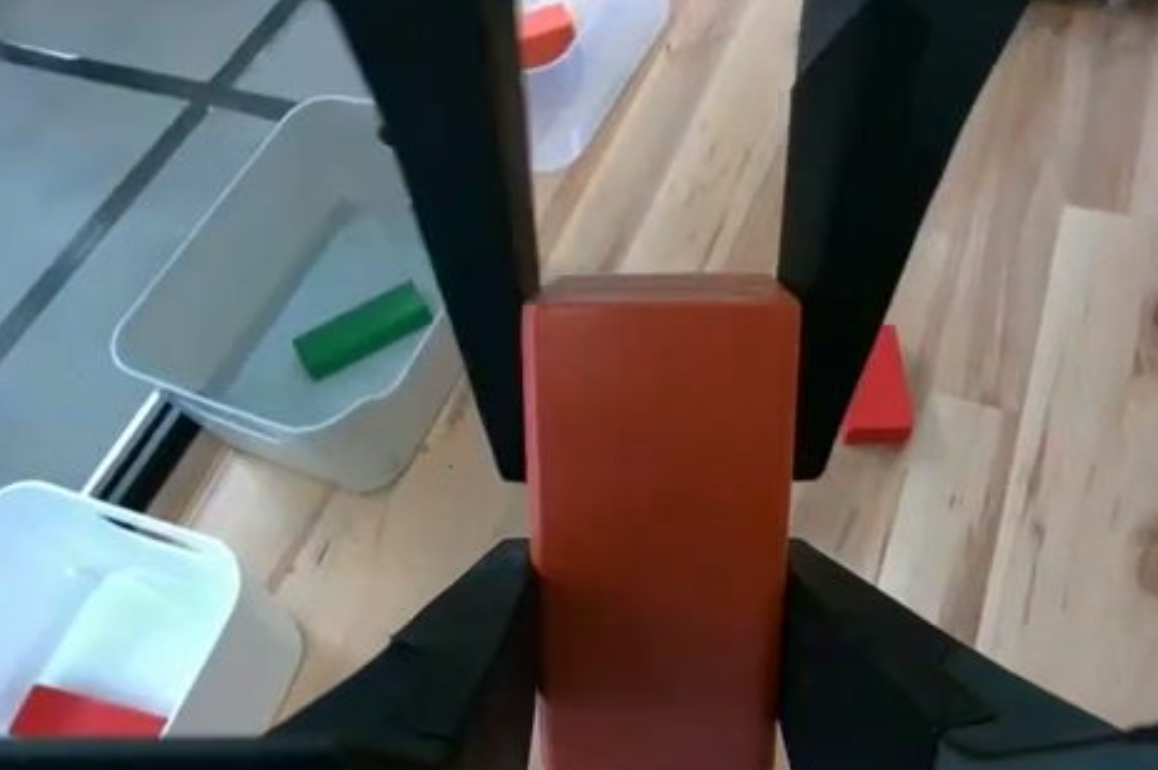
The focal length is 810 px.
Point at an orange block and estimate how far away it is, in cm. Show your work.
Location: (659, 351)
Endpoints: (531, 531), (786, 531)
Span in the image = 786 − 531 = 255 px
Actual span ≈ 2.8 cm
Depth = focal length × actual span ÷ span in the image = 810 × 2.8 ÷ 255 = 8.9 cm
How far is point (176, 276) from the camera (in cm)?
40.8
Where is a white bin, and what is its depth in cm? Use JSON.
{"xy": [303, 243], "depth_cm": 48.5}
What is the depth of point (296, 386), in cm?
45.2
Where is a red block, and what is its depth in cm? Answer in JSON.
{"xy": [876, 423], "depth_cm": 38.2}
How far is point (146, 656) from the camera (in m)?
0.388
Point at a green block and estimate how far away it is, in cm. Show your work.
Location: (381, 321)
Endpoints: (304, 361), (421, 300)
Span in the image = √((421 − 304)² + (361 − 300)²) = 132 px
Actual span ≈ 7.3 cm
Depth = focal length × actual span ÷ span in the image = 810 × 7.3 ÷ 132 = 44.8 cm
